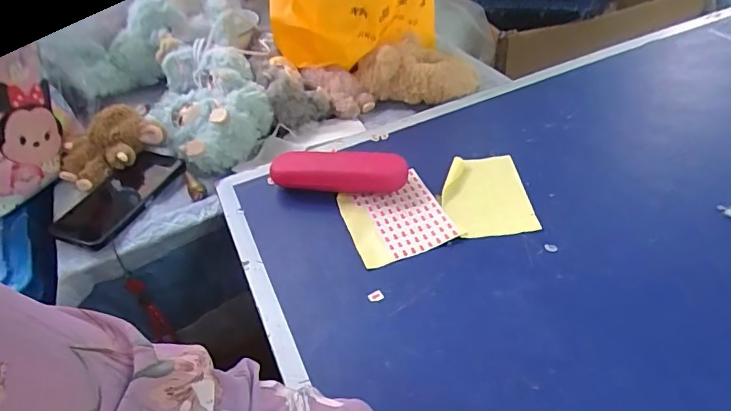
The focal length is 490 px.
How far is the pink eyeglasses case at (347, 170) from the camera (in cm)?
54.7
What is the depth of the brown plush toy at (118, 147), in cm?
63.7
